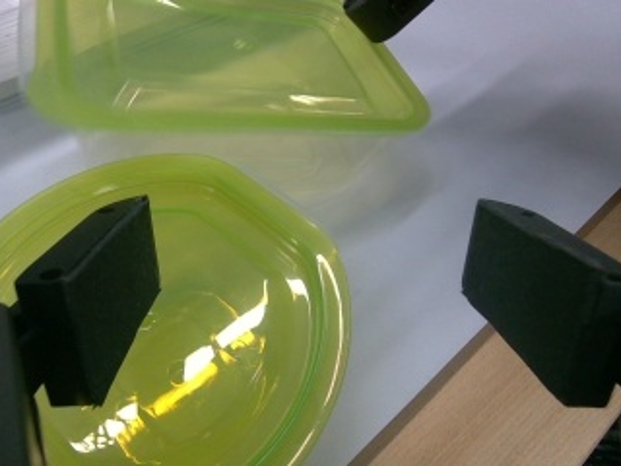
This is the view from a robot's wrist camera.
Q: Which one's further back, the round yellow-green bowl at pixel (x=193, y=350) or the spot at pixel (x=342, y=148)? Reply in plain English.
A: Looks like the spot at pixel (x=342, y=148).
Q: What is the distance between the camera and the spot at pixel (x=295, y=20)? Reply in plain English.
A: 28.6 centimeters, roughly.
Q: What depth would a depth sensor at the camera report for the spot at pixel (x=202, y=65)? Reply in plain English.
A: Looks like 25.3 centimeters.
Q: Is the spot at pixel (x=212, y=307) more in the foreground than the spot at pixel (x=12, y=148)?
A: yes
